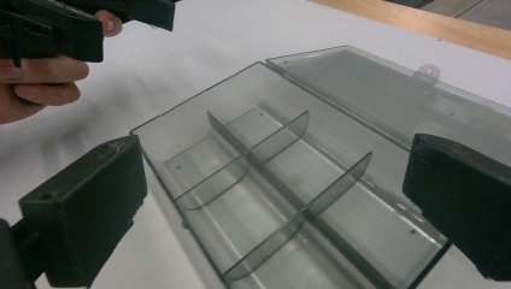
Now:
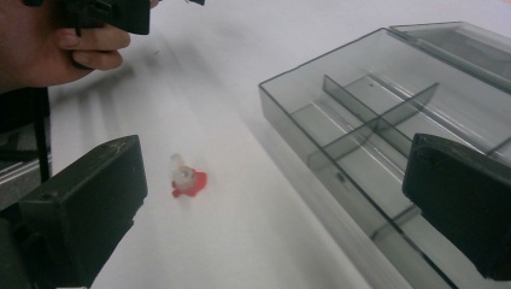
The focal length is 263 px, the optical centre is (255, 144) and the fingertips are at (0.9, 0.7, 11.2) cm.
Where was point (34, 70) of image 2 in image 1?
out of view
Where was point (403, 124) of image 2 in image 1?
[283, 153]
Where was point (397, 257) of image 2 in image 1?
out of view
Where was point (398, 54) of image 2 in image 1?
[278, 85]
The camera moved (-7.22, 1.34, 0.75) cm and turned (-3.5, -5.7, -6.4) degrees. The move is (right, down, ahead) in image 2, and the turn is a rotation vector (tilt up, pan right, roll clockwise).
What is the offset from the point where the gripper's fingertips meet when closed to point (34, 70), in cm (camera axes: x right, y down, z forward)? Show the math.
In image 1: out of view, so can't triangulate
Depth by eye ≈ 23.9 cm
Right of the camera ≈ -20.3 cm
Down from the camera ≈ -6.8 cm
Offset = (right, down, depth) - fingertips = (-20.3, -6.8, 23.9) - (0.9, 0.7, 11.2) = (-21.2, -7.5, 12.7) cm
Between the fingers? no
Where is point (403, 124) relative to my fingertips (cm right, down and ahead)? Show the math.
In image 1: (283, 153)
Lens distortion: small
Corrected for the turn = (283, 153) rotated by (3.5, 5.7, 6.4) degrees = (309, 142)
Disparity in x = 309 - 403 = -94 px
Pixels from centre = 309 - 255 = 54 px
Depth = (focal length · move right - pixels from centre · move ahead) / disparity = (263 · (-7.22) - 54 · 0.75) / (-94) = (-1898.86 - 40.5) / (-94) = -1939.36 / (-94) = 20.6 cm
Right of the camera = (x - centre x) · depth / focal length = (403 - 255) · 20.6 / 263 = 11.6 cm
Down from the camera = (y - centre y) · depth / focal length = (124 - 144) · 20.6 / 263 = -1.6 cm
Offset = (right, down, depth) - fingertips = (11.6, -1.6, 20.6) - (0.9, 0.7, 11.2) = (10.7, -2.3, 9.4) cm
Between the fingers? no
